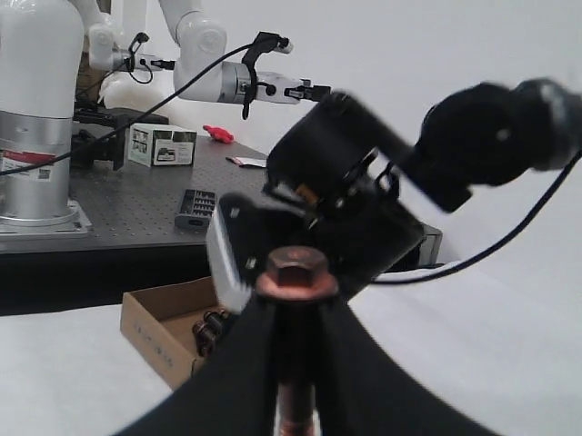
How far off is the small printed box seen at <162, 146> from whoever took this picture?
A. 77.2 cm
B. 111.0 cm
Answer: B
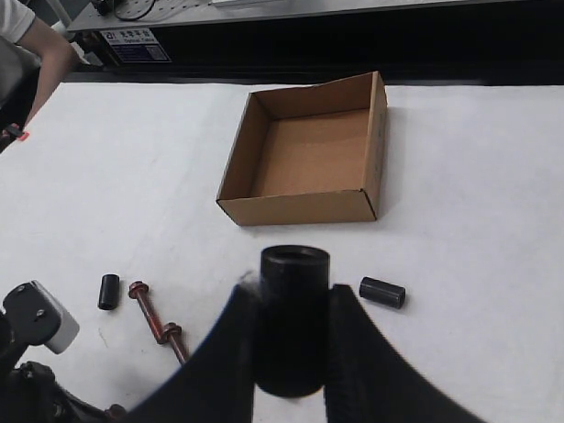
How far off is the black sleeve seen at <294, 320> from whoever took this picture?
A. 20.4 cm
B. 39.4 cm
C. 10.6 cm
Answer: C
